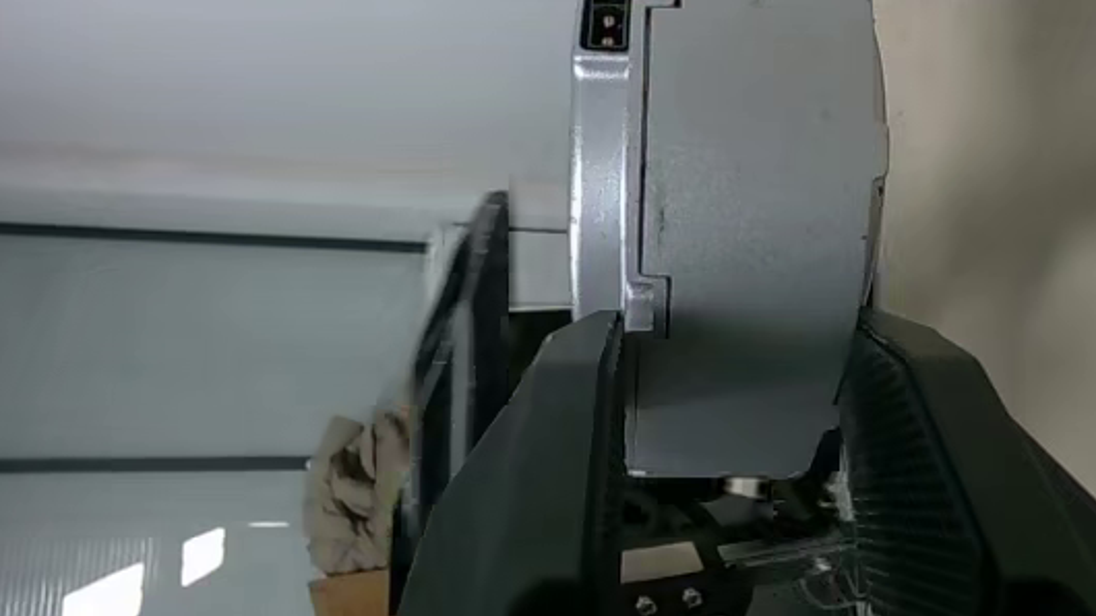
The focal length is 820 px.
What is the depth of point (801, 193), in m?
0.086
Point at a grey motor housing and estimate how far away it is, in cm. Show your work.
Location: (731, 137)
Edge pixels: (573, 165), (886, 165)
Size in the image = 886 - 573 = 313 px
True size ~ 3.6 cm
Distance from the camera = focal length * true size / size in the image = 820 * 3.6 / 313 = 9.4 cm
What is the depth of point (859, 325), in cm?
9.0
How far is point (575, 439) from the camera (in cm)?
6.7
